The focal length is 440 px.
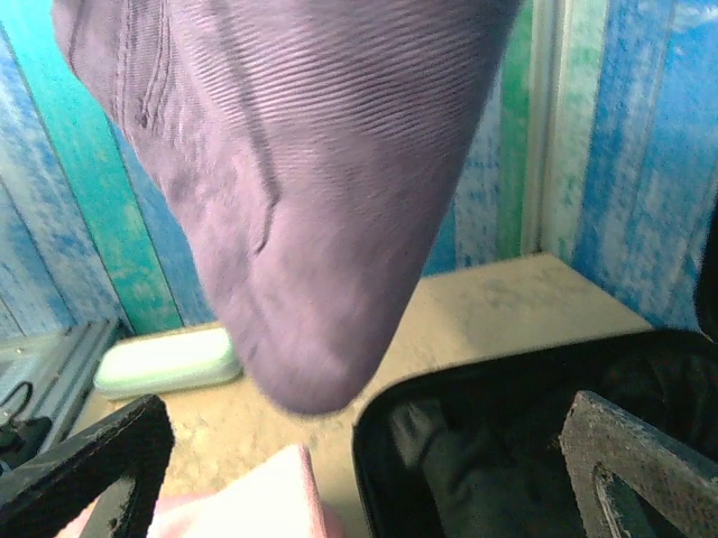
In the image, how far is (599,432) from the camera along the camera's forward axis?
8.1cm

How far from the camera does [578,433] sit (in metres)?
0.090

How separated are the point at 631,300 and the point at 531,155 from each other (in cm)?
27.4

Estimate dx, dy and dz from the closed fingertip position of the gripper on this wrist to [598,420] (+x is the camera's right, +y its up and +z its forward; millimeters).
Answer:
(43, 4, -14)

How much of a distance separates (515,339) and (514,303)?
83 millimetres

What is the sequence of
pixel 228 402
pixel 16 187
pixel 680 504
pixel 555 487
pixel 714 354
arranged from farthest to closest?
pixel 16 187
pixel 228 402
pixel 714 354
pixel 555 487
pixel 680 504

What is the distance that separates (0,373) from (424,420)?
2.068ft

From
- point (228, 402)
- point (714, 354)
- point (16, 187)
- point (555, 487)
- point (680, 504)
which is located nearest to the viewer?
point (680, 504)

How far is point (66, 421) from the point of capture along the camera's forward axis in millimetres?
521

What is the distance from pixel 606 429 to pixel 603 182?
0.638m

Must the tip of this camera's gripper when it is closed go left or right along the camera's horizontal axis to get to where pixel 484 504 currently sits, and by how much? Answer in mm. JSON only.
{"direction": "right", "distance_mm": 78}

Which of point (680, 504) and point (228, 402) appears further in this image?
point (228, 402)

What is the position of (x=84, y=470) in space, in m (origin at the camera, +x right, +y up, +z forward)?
(-0.043, -0.032, 0.068)

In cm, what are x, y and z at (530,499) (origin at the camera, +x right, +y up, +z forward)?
(10.9, -14.9, 27.8)

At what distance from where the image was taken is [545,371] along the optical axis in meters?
0.361

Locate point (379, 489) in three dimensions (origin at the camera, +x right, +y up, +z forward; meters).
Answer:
(0.014, -0.149, 0.293)

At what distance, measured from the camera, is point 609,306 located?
1.932 feet

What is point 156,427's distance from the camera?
0.091 m

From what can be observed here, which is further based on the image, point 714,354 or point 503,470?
point 714,354

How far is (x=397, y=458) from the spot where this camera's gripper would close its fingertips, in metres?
0.253

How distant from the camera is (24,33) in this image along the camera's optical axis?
1.721 feet

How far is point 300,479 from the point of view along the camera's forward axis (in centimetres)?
31.4

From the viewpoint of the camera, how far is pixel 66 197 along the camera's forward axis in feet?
2.029

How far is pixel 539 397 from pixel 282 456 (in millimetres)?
212

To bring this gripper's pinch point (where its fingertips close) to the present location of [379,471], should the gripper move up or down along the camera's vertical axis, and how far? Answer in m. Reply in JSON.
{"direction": "down", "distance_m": 0.111}

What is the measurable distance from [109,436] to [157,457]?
0.064 feet

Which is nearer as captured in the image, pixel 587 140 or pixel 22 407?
pixel 22 407
